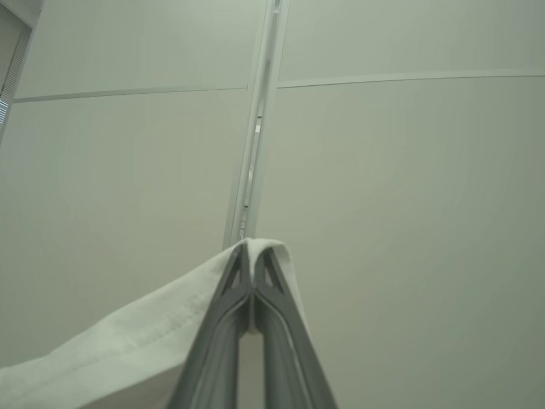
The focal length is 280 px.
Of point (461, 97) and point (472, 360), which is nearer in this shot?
point (472, 360)

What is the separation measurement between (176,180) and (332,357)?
0.464 m

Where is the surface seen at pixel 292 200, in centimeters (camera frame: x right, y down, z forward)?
(3.7, -0.8, 56.2)

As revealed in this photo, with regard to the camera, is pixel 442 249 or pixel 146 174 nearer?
pixel 442 249

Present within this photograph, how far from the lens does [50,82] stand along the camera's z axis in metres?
0.734

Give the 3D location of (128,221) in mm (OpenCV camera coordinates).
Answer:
(-328, 40, 614)

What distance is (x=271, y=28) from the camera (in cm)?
63.4

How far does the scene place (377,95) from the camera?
0.558 m

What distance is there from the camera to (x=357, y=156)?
1.824ft

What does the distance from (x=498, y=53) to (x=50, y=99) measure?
104.4 cm

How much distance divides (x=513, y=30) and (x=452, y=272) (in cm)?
45.3

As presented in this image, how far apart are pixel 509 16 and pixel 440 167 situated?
32.2cm

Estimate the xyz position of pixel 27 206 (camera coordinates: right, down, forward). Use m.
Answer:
(-0.646, 0.006, 0.678)

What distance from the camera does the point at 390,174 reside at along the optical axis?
0.538m

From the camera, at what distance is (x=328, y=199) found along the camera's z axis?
1.805ft

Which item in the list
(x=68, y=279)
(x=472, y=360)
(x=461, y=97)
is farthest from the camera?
(x=68, y=279)

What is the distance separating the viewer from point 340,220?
0.538 metres

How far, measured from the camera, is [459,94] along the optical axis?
52.7 cm

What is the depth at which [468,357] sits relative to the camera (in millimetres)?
460

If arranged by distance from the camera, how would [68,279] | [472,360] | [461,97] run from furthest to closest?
[68,279] → [461,97] → [472,360]

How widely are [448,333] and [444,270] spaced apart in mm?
100

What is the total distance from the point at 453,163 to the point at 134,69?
2.405 feet
